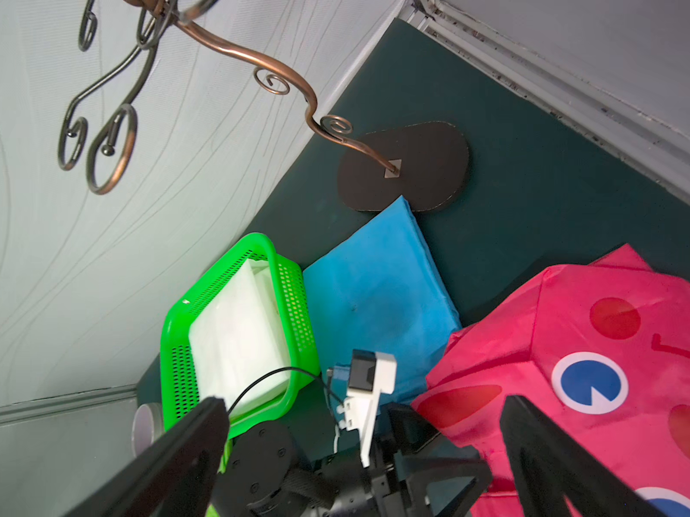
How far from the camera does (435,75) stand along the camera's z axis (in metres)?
0.43

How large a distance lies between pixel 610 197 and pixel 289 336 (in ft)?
1.32

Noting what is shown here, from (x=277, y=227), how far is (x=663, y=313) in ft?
1.80

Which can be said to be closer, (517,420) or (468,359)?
(517,420)

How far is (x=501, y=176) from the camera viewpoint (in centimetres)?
35.1

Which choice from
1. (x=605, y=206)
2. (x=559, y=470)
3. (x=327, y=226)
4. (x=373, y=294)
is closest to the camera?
(x=559, y=470)

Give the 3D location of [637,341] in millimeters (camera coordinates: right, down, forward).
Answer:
(263, 70, 255)

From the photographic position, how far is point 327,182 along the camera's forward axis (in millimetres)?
523

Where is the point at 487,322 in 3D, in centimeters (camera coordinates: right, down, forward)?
(15.9, 6.6, 31.9)

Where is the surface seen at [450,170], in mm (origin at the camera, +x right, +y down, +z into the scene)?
(137, -106, 372)

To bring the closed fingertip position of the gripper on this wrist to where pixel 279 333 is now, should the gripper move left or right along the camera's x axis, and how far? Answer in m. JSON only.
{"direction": "left", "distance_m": 0.101}

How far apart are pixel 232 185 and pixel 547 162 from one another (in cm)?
53.8

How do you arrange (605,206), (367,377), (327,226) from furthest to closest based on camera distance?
(327,226)
(605,206)
(367,377)

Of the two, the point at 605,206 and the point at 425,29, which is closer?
the point at 605,206

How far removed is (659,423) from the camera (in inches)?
9.49

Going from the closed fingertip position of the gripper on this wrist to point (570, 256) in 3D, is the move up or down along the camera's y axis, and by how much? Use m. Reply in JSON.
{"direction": "up", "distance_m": 0.052}

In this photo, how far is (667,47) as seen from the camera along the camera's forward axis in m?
0.23

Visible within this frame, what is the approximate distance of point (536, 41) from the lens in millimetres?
346

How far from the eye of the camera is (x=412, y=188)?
0.40 metres

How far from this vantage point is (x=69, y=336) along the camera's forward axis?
676 millimetres

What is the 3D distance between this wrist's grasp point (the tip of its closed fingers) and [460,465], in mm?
223

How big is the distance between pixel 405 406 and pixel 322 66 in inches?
20.69

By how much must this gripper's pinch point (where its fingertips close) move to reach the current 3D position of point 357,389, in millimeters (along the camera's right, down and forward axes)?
(8, 54, 152)

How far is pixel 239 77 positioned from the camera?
466 millimetres

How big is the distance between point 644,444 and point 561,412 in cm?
5.9

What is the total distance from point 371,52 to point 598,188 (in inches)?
16.39

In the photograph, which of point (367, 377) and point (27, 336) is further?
point (27, 336)
